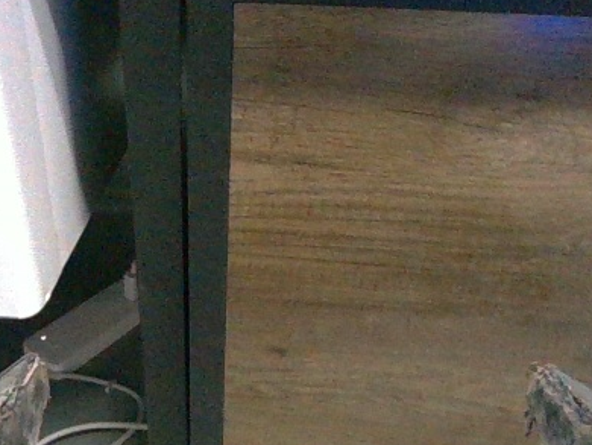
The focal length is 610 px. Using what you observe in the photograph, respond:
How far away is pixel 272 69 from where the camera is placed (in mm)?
365

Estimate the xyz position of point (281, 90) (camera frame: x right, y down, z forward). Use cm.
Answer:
(-0.9, -7.9, 37.1)

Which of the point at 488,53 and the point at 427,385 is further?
the point at 427,385

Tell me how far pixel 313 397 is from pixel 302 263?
0.470 ft

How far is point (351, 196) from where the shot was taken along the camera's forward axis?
1.339 feet

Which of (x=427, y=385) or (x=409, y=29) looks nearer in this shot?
(x=409, y=29)

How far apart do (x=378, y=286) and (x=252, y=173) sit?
129 mm

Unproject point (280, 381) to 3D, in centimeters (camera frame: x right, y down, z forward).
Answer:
(-1.4, 13.4, 50.5)

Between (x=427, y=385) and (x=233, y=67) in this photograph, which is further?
(x=427, y=385)

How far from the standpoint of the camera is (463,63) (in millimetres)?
370

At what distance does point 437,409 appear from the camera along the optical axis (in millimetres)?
519

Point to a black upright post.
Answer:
[151,186]

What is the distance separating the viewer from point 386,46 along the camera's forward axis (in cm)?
36.3

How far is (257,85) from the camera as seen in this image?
36.9 centimetres

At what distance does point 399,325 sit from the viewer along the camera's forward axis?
469 millimetres

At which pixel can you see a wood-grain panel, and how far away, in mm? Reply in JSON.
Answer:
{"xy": [447, 231], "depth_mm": 424}

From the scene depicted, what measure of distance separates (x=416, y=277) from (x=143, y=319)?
215mm

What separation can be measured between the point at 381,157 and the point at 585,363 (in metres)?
0.245

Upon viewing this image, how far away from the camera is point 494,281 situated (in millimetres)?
448
